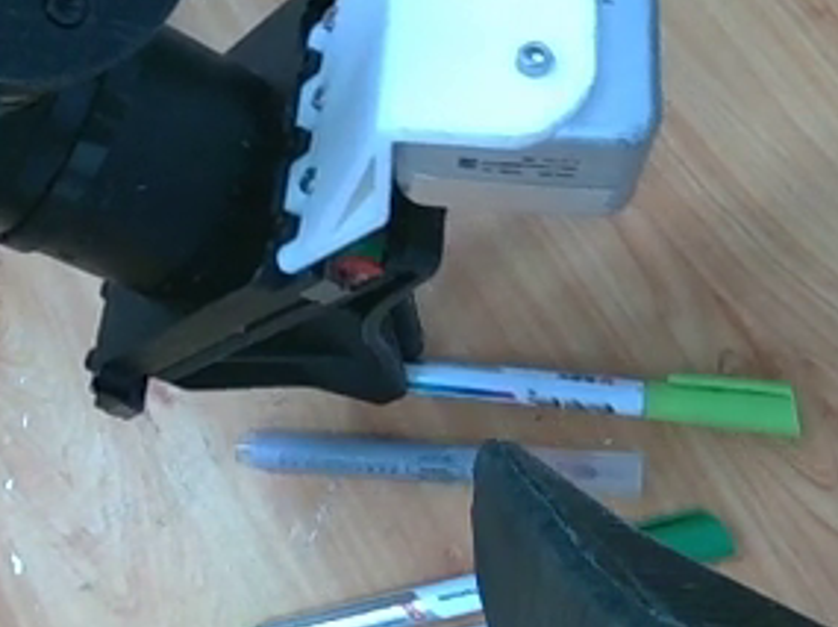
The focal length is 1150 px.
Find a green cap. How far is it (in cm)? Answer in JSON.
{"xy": [721, 401], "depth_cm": 31.4}
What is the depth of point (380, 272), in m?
0.222
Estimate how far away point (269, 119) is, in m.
0.240
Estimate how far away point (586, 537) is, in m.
0.108
